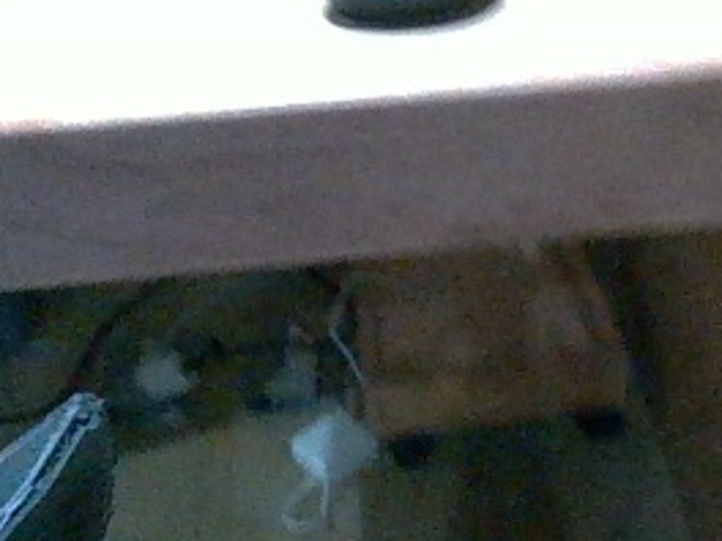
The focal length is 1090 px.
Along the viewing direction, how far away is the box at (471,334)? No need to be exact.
107 cm or so.

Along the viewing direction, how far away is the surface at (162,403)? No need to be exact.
114 cm or so.

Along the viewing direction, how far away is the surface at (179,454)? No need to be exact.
109 cm or so.

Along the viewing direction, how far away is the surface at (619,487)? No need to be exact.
100 cm or so.

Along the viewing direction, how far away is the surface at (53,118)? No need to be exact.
25 cm or so.

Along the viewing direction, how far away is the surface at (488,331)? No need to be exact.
108 cm or so.

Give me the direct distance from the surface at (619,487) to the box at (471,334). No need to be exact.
Roughly 20 cm in a straight line.

